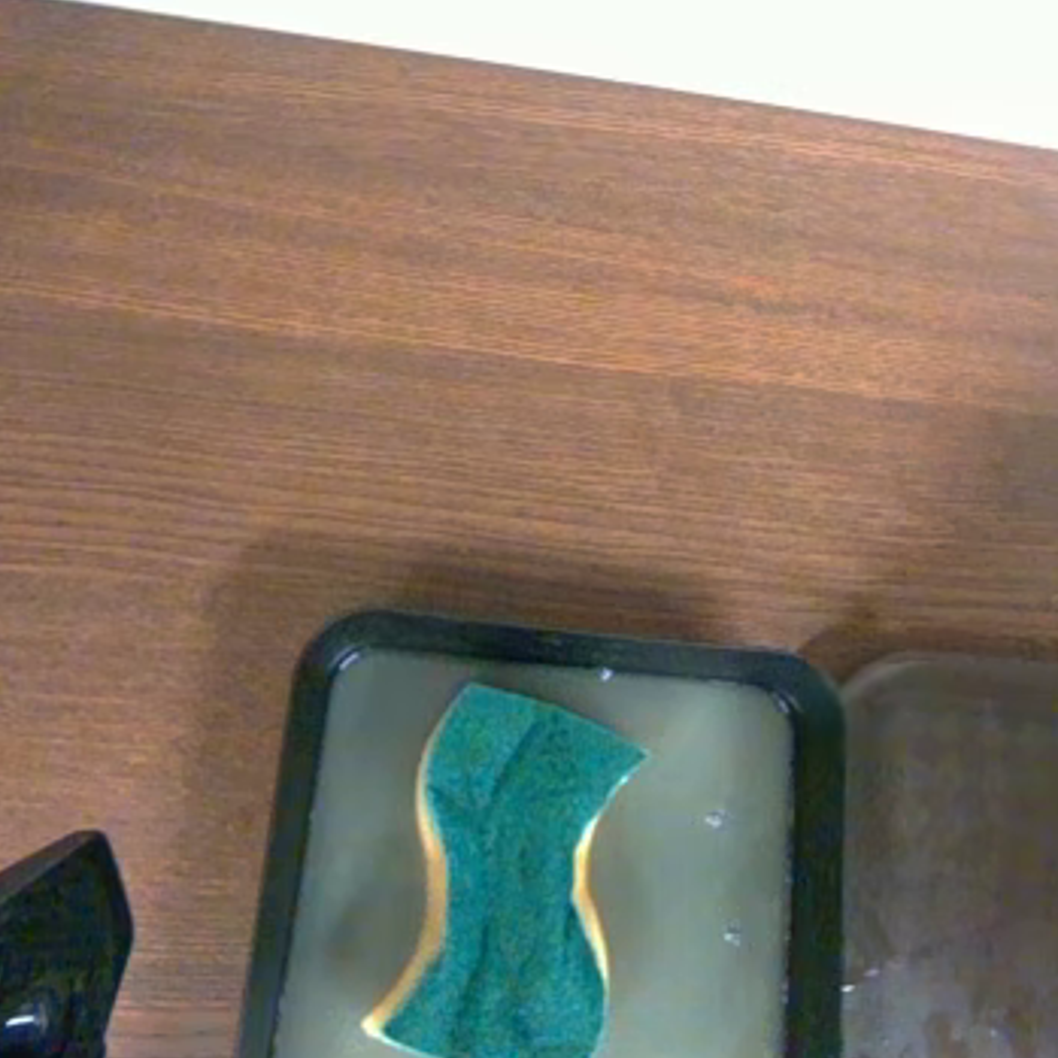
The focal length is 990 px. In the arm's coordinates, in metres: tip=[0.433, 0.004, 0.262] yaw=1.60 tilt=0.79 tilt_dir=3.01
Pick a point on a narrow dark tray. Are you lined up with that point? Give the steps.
Narrow dark tray: at (377, 632)
Where the gripper would land if lowered straight down: (499, 863)
Error right in the image ≈ -0.046 m
Error up in the image ≈ 0.077 m
Image right, in the arm's axes = (cos(yaw), sin(yaw)) = (cos(1.60), sin(1.60)) = (-0.029, 1.000)
Image up, in the arm's axes = (-sin(yaw), cos(yaw)) = (-1.000, -0.029)
Move = error right · image right + error up · image up = -0.046 · (-0.029, 1.000) + 0.077 · (-1.000, -0.029) = (-0.076, -0.048) m
Goal = tip + move = (0.433, 0.004) + (-0.076, -0.048) = (0.357, -0.044) m
Distance to move = √((-0.076)² + (-0.048)²) = 0.090 m
Lined up (within 0.02 m)? 0.090 ≥ 0.02, so no
